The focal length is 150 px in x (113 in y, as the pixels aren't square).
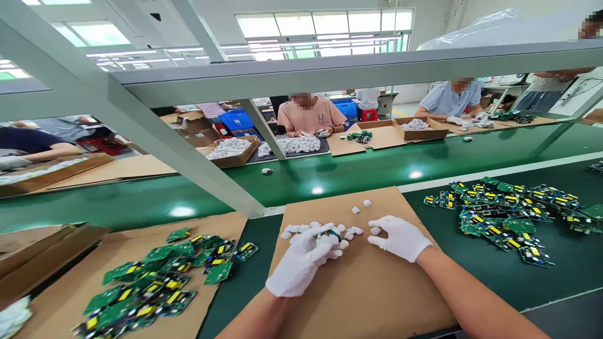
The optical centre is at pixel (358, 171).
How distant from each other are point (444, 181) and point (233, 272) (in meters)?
0.69

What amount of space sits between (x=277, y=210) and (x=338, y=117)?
108.7cm

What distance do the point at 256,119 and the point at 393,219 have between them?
28.84 inches

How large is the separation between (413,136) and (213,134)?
4673mm

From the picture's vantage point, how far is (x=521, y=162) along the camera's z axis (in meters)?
1.66

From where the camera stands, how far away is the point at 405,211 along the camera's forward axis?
0.43 metres

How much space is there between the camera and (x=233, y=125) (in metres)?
3.03

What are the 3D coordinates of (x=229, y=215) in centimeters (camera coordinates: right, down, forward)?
(-41.5, 19.0, 47.2)

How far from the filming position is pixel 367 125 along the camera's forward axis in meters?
1.42

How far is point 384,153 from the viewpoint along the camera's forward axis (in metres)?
0.93

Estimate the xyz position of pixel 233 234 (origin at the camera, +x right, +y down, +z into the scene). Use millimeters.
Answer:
(-350, 235, 412)

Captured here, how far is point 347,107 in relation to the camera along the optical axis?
2834 millimetres

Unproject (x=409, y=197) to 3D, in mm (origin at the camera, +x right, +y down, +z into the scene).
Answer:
(170, 113, 480)

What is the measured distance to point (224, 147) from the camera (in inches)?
35.06

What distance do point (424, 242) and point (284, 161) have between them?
779 millimetres

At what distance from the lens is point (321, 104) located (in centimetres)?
111.3

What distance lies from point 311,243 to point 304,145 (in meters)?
0.73

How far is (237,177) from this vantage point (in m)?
0.71
